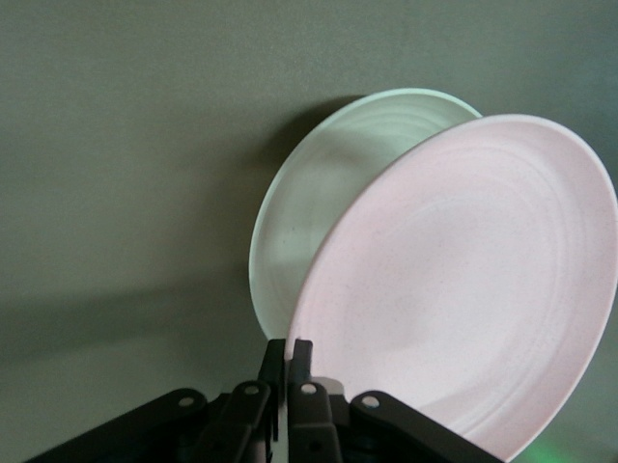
[INFO] farther target (the pink plate at (463, 289), the beige plate at (309, 221)): The beige plate.
[INFO] point-to-point distance the beige plate at (309, 221)–the pink plate at (463, 289): 3.6 inches.
[INFO] camera range to the spot at (272, 104): 8.1 inches.
[INFO] measured depth of the spot at (155, 410): 4.2 inches.
[INFO] more distant of the spot at (324, 381) / the spot at (80, 405): The spot at (80, 405).
[INFO] farther one between the spot at (127, 183) and the spot at (183, 358): The spot at (183, 358).
[INFO] Euclidean distance the spot at (80, 405) to the spot at (324, 381): 6.5 inches.
